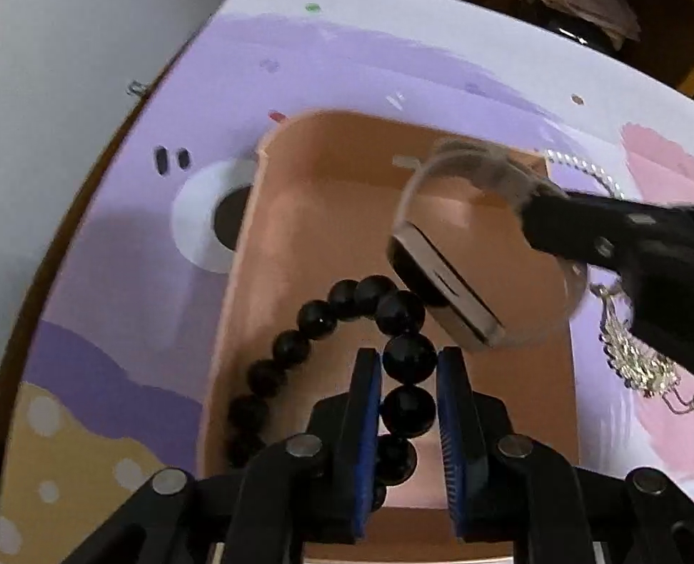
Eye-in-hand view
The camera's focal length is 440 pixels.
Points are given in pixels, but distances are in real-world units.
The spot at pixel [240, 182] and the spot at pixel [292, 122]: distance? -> about 2.2 in
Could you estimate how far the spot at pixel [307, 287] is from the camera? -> about 7.8 in
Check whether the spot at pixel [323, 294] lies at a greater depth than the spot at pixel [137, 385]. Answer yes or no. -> yes
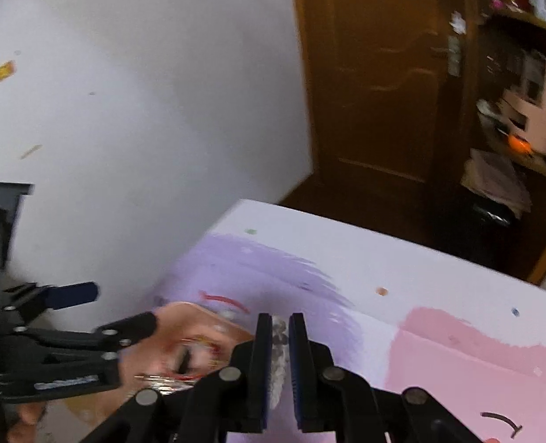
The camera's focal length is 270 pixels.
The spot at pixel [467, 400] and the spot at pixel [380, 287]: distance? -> about 7.4 in
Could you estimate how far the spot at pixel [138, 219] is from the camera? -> about 33.3 in
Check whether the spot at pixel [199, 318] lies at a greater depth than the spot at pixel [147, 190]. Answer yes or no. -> no
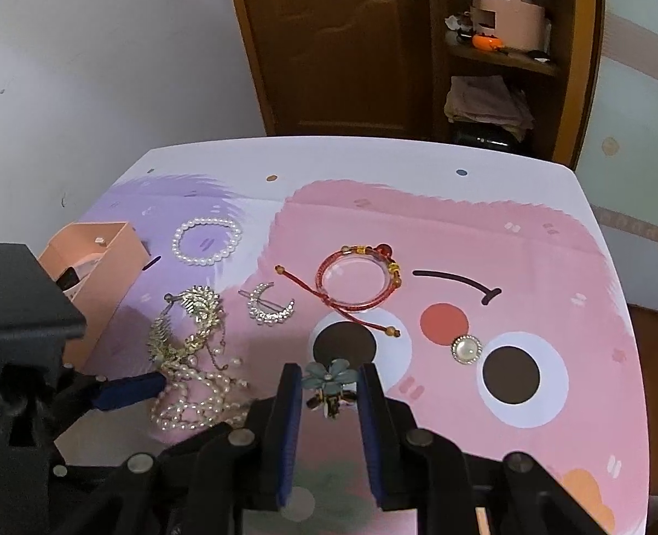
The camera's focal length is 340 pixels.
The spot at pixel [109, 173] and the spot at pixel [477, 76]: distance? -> about 54.3 in
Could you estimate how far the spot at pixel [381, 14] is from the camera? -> about 41.9 in
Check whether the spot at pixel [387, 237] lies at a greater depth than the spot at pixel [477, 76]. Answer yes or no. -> no
